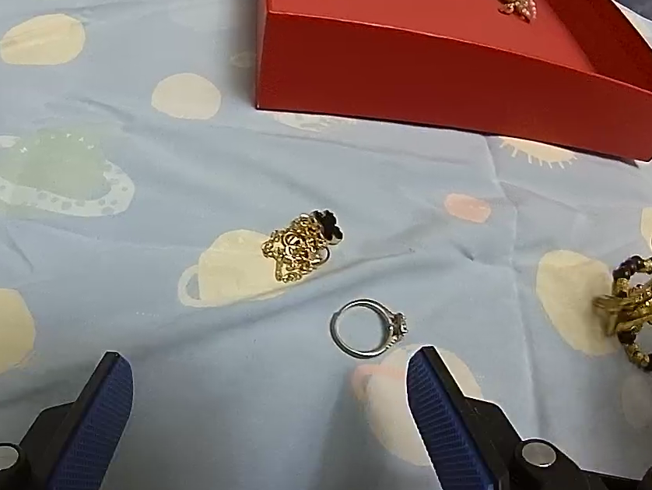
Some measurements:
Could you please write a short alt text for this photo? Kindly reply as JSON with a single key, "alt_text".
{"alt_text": "Jewellery and a red box on a light blue patterned cloth, seen from above a two-fingered gripper"}
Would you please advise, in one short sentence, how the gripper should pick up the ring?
Please close the fingers gently around the band, avoiding pressure on the stone setting.
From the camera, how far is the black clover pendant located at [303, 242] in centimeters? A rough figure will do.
17
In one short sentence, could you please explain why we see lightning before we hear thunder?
Light travels much faster than sound, so the flash reaches us first.
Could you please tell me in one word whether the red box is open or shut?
Open
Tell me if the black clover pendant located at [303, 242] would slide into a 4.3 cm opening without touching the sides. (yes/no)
Yes
